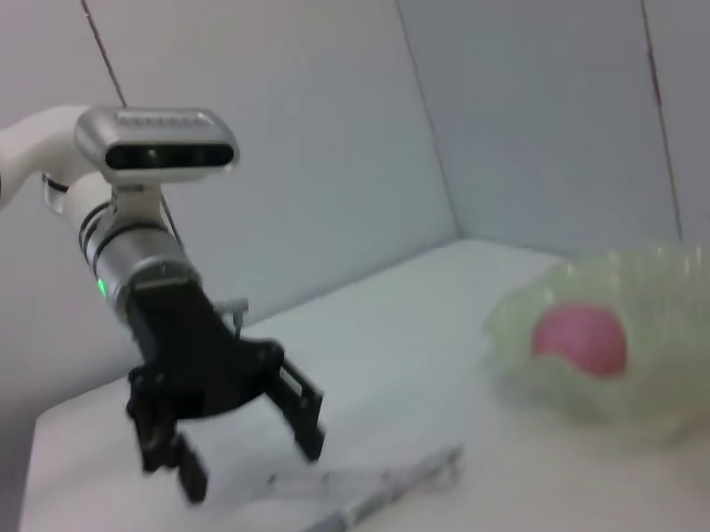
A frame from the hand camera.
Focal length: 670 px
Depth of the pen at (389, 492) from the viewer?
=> 42.6 cm
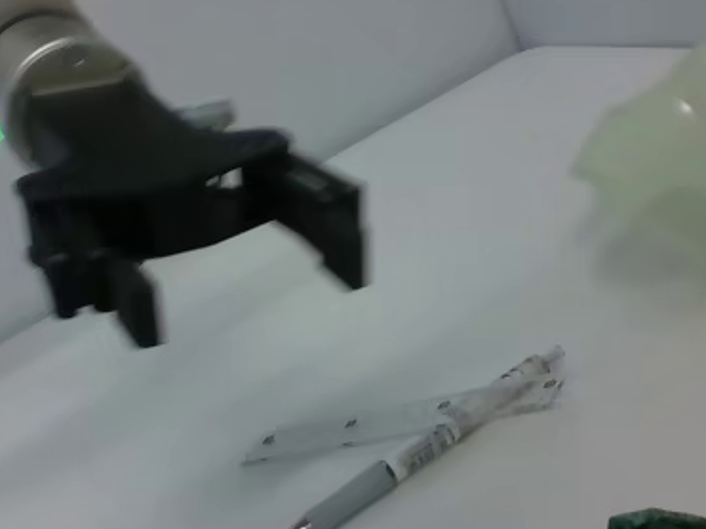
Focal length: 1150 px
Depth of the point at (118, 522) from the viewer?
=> 52.8 cm
